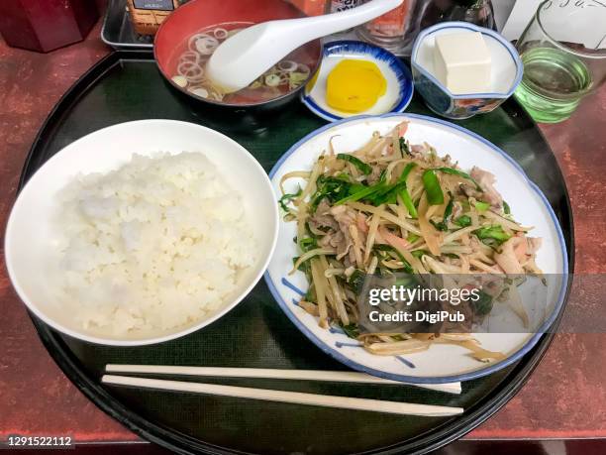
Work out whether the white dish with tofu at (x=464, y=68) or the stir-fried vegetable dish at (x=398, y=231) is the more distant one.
the white dish with tofu

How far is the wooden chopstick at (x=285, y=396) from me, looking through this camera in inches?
15.2 inches

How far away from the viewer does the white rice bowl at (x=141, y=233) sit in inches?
15.3 inches

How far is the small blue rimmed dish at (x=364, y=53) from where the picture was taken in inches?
20.7 inches

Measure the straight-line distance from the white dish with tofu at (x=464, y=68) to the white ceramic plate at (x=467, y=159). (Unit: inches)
2.9 inches

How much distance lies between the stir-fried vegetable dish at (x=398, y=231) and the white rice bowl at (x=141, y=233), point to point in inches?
6.3 inches

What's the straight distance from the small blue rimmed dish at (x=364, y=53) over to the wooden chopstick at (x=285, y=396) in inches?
11.2 inches

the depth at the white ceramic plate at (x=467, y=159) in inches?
18.1 inches

